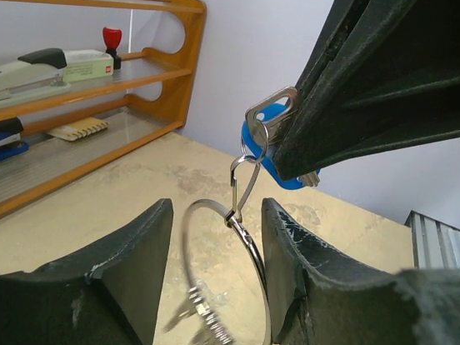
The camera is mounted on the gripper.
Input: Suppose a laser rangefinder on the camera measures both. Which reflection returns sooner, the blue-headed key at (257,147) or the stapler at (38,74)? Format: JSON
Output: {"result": "the blue-headed key"}
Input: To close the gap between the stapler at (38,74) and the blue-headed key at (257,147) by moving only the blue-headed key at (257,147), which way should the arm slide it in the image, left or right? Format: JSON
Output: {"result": "left"}
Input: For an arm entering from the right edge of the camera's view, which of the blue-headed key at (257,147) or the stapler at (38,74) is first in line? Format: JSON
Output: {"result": "the blue-headed key"}
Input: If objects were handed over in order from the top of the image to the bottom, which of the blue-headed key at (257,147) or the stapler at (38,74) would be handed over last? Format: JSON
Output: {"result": "the blue-headed key"}
